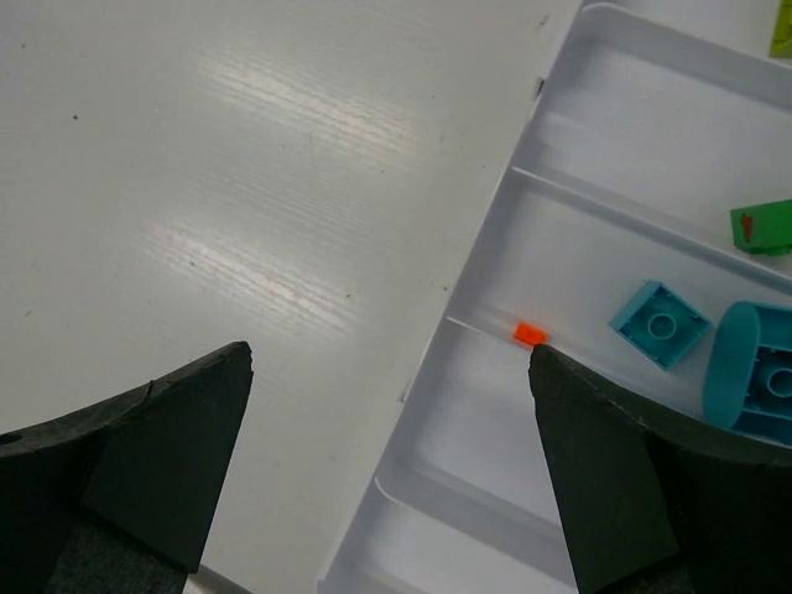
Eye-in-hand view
1. To grab the small green lego at (762, 225), should the gripper move toward the left or right side of the image?
right
2. If you push the small green lego at (762, 225) sideways from its left side, as seen from the camera, does it move toward the gripper or away from the gripper?
away from the gripper
